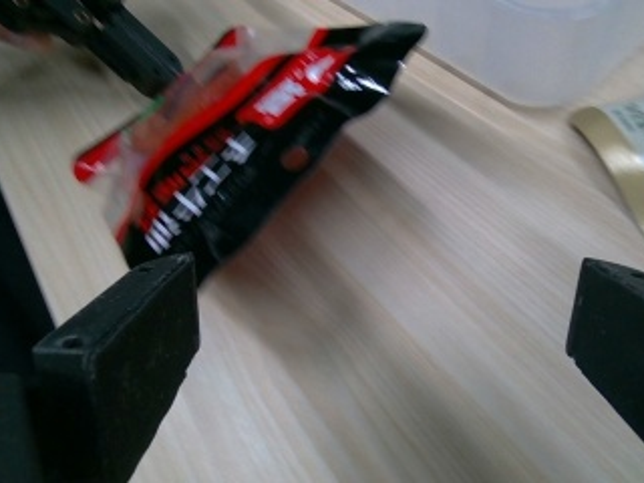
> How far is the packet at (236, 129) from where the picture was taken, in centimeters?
14.8
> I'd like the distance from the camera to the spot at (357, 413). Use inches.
5.5
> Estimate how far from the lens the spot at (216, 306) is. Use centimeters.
17.1
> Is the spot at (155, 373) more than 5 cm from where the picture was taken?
yes
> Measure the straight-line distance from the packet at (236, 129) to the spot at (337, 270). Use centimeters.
6.1
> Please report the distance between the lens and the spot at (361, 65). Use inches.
5.6
